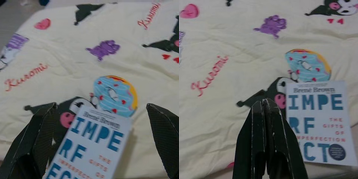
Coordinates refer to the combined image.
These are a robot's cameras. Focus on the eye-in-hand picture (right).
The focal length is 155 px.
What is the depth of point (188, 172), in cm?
32.3
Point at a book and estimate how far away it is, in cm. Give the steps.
Location: (318, 123)
Edges: (313, 82), (325, 163)
Size in the image = √((325 − 313)² + (163 − 82)²) = 82 px
Real size ≈ 19.4 cm
Distance from the camera = focal length × real size / size in the image = 155 × 19.4 / 82 = 36.7 cm
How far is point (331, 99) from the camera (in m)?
0.38
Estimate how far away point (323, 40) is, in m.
0.50
